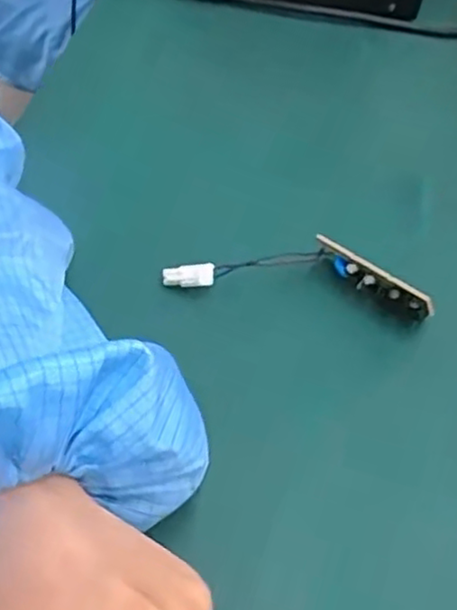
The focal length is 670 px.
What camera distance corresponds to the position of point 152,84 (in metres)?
0.648

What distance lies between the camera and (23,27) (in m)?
1.029

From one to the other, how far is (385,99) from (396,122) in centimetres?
2.4

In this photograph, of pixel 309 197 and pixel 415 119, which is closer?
pixel 415 119

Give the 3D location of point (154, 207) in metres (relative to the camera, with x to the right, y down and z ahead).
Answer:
(-0.085, -0.106, 0.749)

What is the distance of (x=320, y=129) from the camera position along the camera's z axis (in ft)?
1.990

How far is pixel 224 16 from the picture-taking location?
1.857 feet

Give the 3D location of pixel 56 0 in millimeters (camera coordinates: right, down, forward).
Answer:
(-252, -436, 974)

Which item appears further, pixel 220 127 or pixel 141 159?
pixel 141 159

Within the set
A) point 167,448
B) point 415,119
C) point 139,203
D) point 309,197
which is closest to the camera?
point 167,448

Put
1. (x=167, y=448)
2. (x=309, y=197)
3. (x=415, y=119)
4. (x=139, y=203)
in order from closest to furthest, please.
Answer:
(x=167, y=448)
(x=415, y=119)
(x=309, y=197)
(x=139, y=203)

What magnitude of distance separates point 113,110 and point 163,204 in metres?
0.112

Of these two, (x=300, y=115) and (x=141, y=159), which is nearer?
(x=300, y=115)

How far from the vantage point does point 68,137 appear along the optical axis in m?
0.745

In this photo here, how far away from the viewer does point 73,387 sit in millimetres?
198

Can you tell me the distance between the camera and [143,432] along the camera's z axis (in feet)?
0.716

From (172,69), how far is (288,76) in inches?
4.34

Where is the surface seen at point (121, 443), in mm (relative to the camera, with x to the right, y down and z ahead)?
(-36, 46, 216)

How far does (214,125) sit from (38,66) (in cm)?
54.7

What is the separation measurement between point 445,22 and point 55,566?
507 mm

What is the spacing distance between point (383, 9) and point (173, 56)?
6.98 inches

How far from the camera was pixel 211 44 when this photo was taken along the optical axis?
1.916 feet

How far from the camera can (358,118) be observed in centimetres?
59.3
